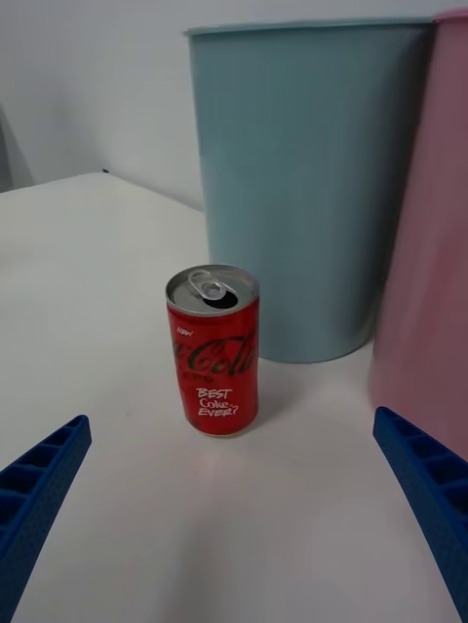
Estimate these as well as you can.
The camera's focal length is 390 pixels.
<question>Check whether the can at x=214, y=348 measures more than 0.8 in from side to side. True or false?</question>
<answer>True.</answer>
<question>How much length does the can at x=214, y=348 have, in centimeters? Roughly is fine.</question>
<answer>I make the can at x=214, y=348 about 11 cm.</answer>
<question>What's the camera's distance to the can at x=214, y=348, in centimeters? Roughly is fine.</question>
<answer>Around 21 cm.</answer>
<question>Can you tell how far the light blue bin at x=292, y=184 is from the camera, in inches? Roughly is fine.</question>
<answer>9 in or so.</answer>
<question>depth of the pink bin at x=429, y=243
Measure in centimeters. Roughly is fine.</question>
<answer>Around 18 cm.</answer>
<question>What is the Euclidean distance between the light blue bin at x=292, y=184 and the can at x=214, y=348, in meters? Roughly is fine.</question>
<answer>Approximately 0.11 m.</answer>
